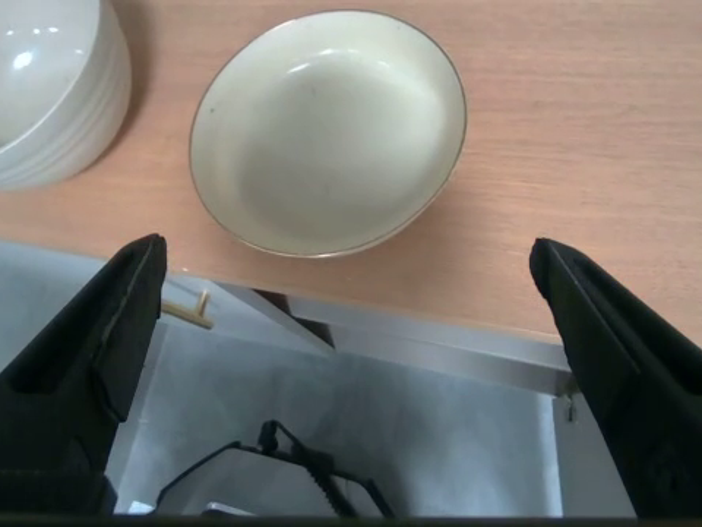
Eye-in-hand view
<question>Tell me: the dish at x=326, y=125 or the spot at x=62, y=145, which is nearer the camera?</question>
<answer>spot at x=62, y=145</answer>
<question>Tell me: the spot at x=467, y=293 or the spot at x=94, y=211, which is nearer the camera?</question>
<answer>spot at x=467, y=293</answer>
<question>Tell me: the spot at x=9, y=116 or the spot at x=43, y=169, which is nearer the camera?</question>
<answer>spot at x=43, y=169</answer>
